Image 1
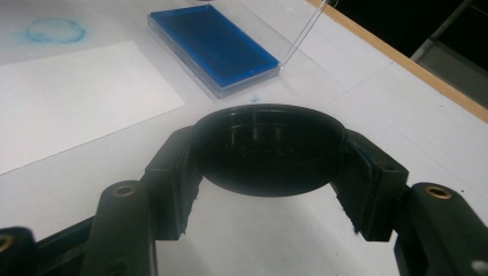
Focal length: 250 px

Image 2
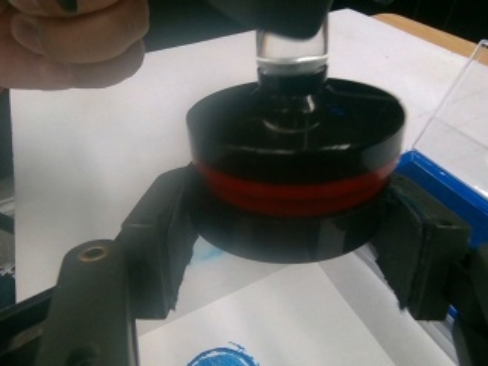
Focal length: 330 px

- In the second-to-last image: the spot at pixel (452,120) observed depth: 12.5 inches
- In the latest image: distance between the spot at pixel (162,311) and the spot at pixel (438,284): 2.5 inches
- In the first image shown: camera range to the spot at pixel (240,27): 13.3 inches
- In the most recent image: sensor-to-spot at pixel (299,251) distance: 3.1 inches
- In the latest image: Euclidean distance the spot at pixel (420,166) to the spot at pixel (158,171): 7.7 inches
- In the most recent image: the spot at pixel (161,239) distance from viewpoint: 2.8 inches
